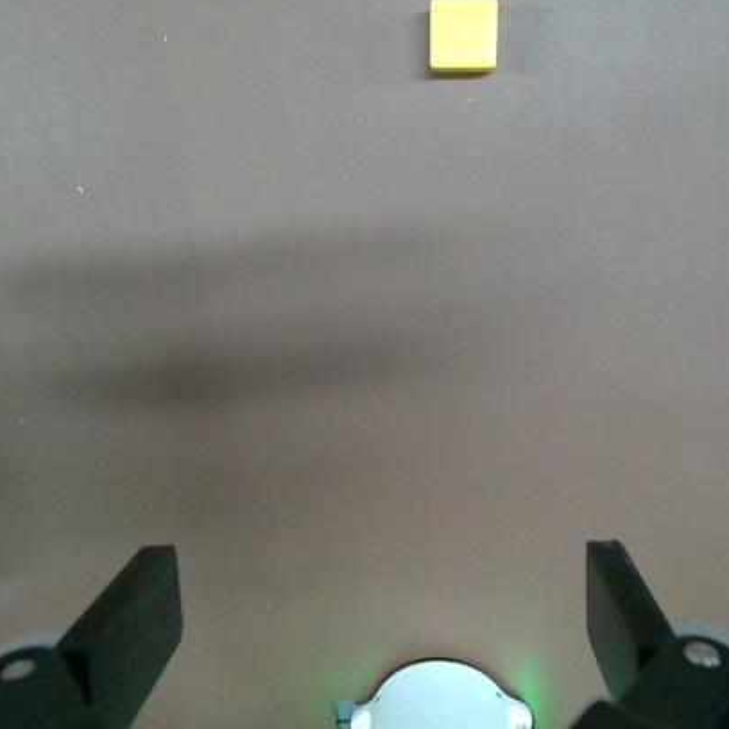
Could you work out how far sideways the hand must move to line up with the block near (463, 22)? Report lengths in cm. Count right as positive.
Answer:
+4.0
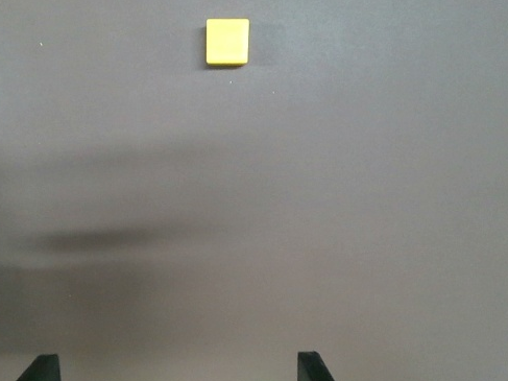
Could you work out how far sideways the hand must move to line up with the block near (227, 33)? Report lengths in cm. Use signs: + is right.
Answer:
+4.0
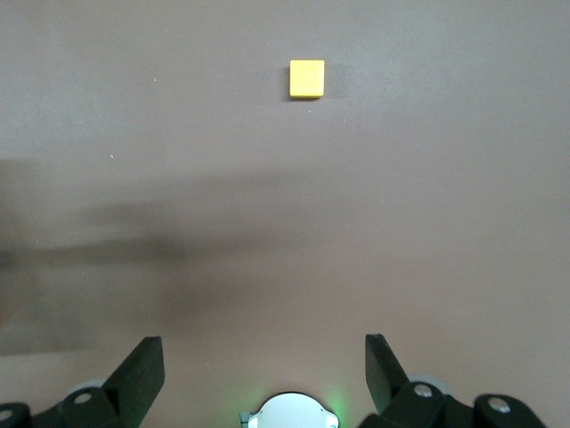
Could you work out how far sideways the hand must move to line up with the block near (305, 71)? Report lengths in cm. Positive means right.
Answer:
+4.2
